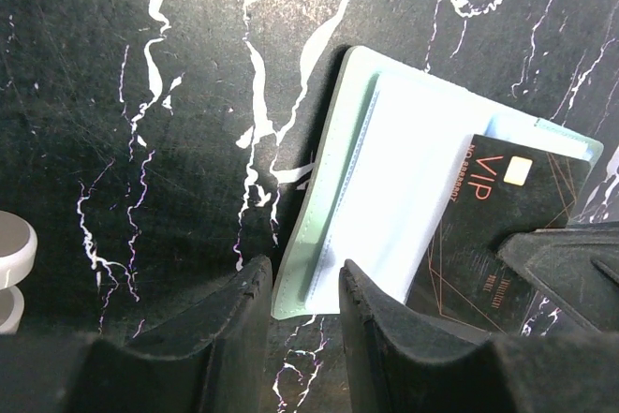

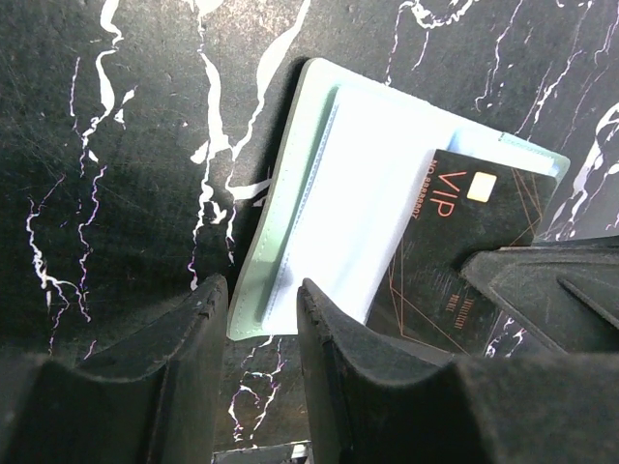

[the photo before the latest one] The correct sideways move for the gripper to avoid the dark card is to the left.
